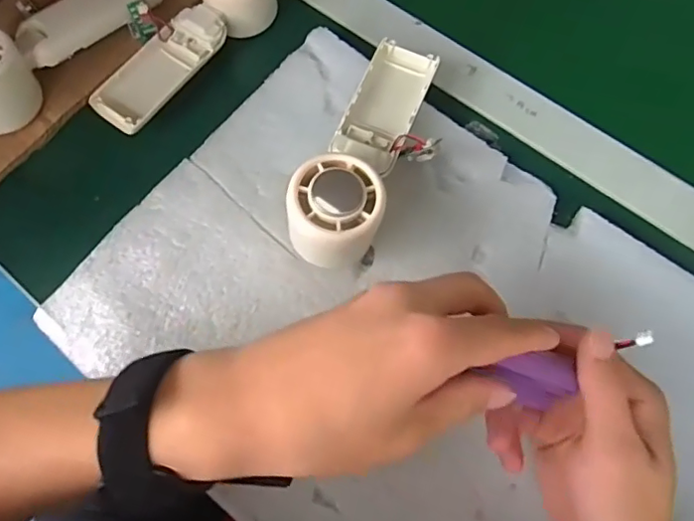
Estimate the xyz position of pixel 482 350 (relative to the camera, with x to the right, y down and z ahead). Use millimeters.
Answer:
(52, 34, 226)

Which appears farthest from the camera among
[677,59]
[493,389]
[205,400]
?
[677,59]

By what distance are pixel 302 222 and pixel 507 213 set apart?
14.3 cm

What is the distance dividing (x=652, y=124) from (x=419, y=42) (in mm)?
509

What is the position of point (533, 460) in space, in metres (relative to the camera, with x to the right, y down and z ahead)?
(0.100, 0.107, 0.324)

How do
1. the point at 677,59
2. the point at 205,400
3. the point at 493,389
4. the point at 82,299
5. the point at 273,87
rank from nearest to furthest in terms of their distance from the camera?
the point at 205,400 → the point at 493,389 → the point at 82,299 → the point at 273,87 → the point at 677,59

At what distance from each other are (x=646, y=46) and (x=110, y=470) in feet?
2.68

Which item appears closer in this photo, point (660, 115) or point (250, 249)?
point (250, 249)

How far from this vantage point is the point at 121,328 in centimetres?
34.2

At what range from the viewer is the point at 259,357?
222 millimetres

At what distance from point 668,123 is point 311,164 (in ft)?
2.12

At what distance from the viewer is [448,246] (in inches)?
14.41

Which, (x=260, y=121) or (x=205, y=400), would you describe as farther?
(x=260, y=121)

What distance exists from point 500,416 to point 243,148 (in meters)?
0.23

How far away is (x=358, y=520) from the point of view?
0.31m

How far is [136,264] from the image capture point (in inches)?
13.89

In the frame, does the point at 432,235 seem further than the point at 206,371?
Yes

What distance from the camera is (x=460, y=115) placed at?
1.318 ft

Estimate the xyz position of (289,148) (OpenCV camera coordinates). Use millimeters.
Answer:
(-41, -79, 378)

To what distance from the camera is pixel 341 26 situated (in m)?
0.42

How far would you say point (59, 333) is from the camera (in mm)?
346

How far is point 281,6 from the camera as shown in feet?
1.38

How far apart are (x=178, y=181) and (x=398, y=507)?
23.9cm
